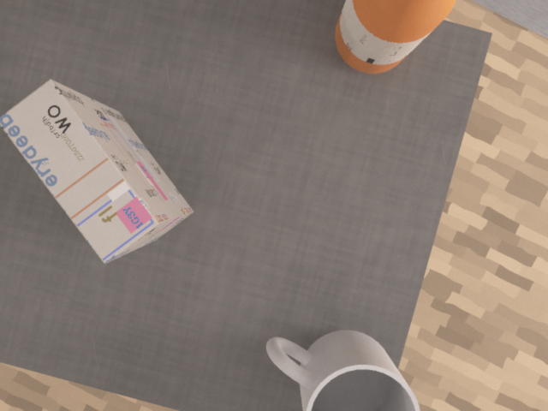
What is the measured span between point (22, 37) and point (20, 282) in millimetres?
195

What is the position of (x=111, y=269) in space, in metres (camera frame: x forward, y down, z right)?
(0.540, 0.051, -0.129)

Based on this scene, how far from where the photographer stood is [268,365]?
543 millimetres

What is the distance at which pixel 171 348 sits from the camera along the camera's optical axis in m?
0.542

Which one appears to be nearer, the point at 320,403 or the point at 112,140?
the point at 112,140

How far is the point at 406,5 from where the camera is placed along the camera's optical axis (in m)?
0.371

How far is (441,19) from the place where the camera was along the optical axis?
0.394 metres

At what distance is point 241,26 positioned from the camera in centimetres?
53.5

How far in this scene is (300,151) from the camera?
1.764 ft

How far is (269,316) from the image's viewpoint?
54.1cm

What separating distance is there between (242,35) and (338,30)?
7.8 cm

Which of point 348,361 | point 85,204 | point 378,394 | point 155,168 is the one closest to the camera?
point 85,204

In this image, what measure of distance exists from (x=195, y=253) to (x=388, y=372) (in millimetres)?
184

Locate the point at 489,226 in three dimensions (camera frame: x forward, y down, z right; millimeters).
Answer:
(540, 17, 172)

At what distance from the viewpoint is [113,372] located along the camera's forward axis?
54.3 cm

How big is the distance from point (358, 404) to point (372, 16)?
0.305 metres

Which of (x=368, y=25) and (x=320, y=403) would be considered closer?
(x=368, y=25)

